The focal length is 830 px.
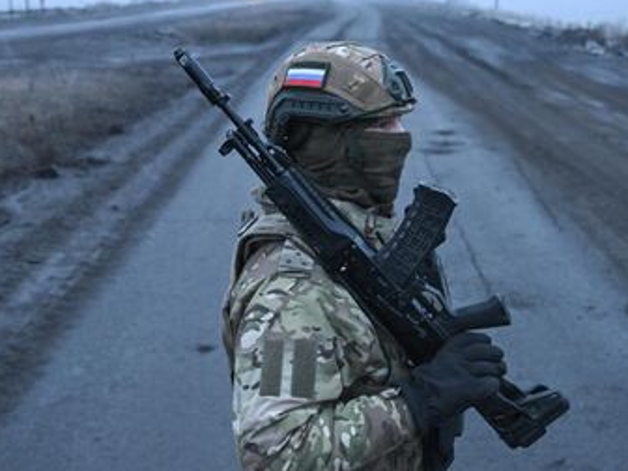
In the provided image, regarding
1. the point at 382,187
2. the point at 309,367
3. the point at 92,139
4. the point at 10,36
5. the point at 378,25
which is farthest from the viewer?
the point at 378,25

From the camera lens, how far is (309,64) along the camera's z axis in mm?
1944

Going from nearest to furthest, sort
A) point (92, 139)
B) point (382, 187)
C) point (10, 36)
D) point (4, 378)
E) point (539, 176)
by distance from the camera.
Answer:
point (382, 187) < point (4, 378) < point (539, 176) < point (92, 139) < point (10, 36)

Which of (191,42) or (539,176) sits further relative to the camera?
(191,42)

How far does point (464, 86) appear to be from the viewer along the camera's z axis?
16164mm

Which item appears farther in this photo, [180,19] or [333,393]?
[180,19]

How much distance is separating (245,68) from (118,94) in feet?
17.8

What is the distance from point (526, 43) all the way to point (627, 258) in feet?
70.7

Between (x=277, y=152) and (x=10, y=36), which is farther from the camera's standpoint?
(x=10, y=36)

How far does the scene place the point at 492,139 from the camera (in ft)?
36.3

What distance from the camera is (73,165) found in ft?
32.2

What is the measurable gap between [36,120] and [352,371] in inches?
429

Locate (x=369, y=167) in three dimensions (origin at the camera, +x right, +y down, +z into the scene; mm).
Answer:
(131, -162, 1966)

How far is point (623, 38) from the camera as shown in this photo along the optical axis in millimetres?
25169

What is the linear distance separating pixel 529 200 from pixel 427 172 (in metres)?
1.51

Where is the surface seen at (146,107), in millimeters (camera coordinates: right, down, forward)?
(-2763, -2138, 14161)

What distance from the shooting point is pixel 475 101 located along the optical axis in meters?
14.3

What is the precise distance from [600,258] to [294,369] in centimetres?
516

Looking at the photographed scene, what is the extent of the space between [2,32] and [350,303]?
31.5m

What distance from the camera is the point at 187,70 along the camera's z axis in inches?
82.4

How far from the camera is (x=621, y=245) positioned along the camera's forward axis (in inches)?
259

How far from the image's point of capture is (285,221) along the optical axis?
1.91 metres

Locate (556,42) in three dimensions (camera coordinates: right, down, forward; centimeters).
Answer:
(805, -645, 2689)
